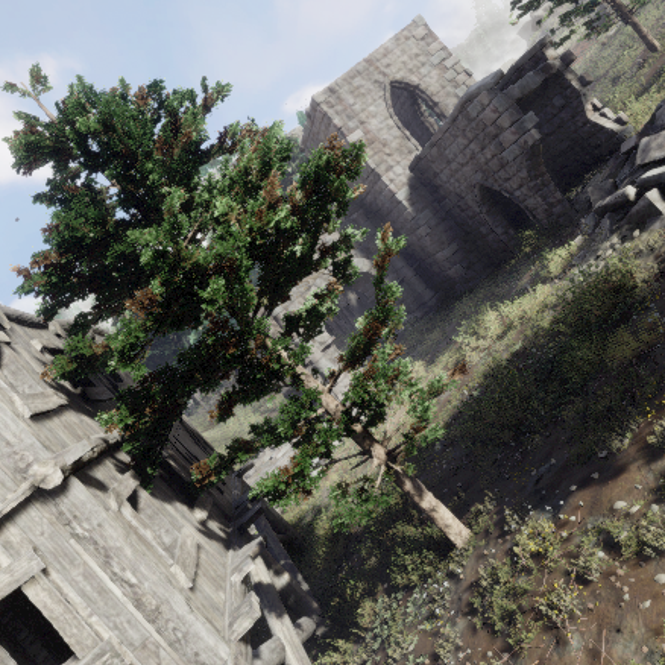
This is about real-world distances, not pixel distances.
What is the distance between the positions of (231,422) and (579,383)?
25955mm

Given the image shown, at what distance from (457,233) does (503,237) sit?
2.16 metres

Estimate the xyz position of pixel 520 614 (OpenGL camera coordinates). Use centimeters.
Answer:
(222, -336, -616)

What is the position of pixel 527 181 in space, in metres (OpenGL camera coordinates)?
(5.81, 4.60, -15.04)

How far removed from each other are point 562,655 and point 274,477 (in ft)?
11.7

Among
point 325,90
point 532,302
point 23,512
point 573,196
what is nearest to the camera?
point 23,512

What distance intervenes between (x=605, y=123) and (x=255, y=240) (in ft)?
48.0

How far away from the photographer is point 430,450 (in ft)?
39.9

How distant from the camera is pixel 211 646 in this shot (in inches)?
201

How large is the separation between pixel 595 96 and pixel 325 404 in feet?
76.8

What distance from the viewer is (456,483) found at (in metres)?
10.2

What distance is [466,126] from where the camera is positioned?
15329 millimetres

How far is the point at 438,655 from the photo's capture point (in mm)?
7026

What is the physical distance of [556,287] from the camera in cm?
1249

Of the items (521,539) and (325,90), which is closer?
(521,539)

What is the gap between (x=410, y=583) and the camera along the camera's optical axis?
8.93 meters

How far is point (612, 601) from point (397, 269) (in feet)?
56.2

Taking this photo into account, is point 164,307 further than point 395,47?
No

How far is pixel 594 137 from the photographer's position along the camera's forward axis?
53.1 ft

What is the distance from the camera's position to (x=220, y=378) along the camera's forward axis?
7.52 m

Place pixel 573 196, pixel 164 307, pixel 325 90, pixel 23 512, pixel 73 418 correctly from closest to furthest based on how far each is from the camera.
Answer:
1. pixel 23 512
2. pixel 164 307
3. pixel 73 418
4. pixel 573 196
5. pixel 325 90

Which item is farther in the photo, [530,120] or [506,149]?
[506,149]

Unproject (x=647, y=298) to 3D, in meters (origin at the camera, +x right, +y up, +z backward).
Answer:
(5.46, 0.63, -8.98)
